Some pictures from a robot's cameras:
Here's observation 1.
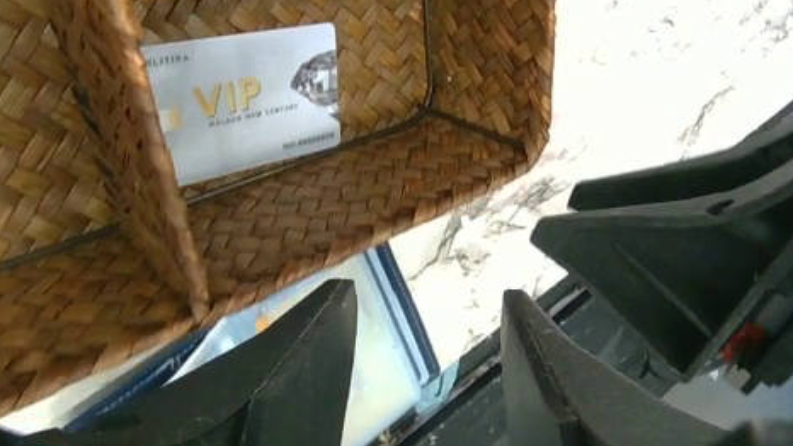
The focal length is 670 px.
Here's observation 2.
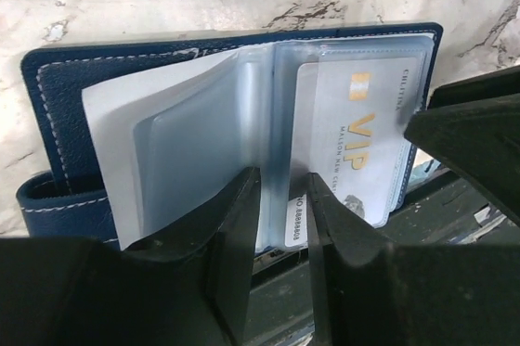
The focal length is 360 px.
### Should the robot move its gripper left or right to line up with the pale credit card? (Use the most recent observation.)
right

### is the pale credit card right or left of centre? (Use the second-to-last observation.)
left

